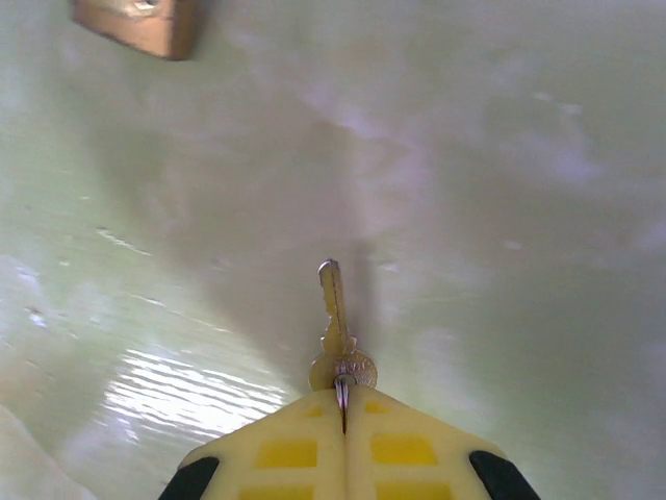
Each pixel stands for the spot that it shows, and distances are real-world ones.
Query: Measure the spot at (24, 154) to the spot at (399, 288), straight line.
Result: 0.109m
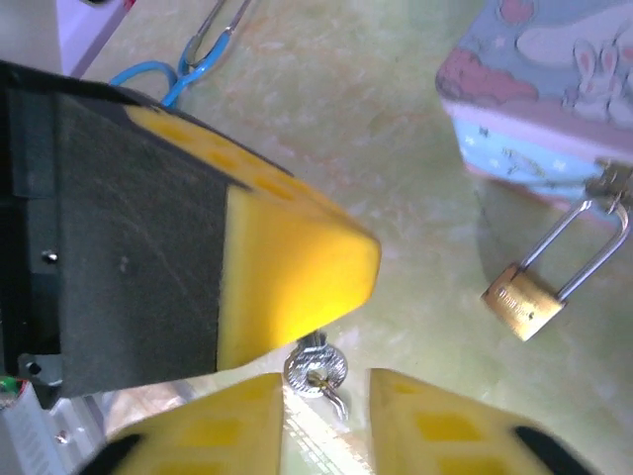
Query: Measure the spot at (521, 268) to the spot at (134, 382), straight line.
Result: 0.176m
